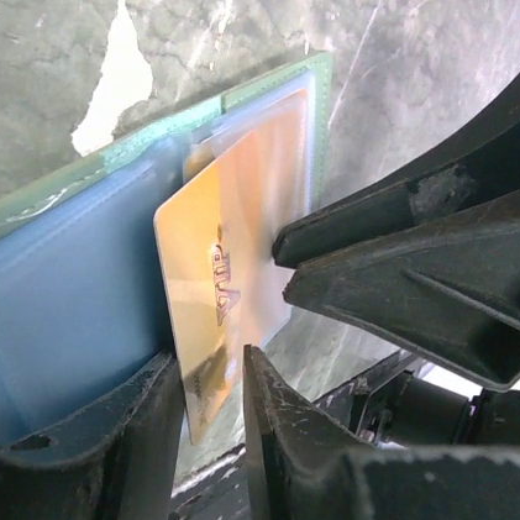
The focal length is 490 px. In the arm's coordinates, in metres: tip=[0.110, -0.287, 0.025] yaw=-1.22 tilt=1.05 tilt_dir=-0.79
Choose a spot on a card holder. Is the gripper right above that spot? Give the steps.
Card holder: pixel (48, 318)
Where the gripper would land: (213, 353)
Error right in the image ~ -0.050 m
Error up in the image ~ 0.035 m
Image right, in the arm's axes = (cos(yaw), sin(yaw)) = (cos(-1.22), sin(-1.22)) = (0.344, -0.939)
Image up, in the arm's axes = (-sin(yaw), cos(yaw)) = (0.939, 0.344)
Move = error right * image right + error up * image up = -0.050 * (0.344, -0.939) + 0.035 * (0.939, 0.344) = (0.016, 0.059) m
New position = tip + move = (0.110, -0.287) + (0.016, 0.059) = (0.126, -0.228) m
Length of the move = sqrt(0.016**2 + 0.059**2) = 0.061 m
Lined up (within 0.02 m)? 0.061 >= 0.02, so no
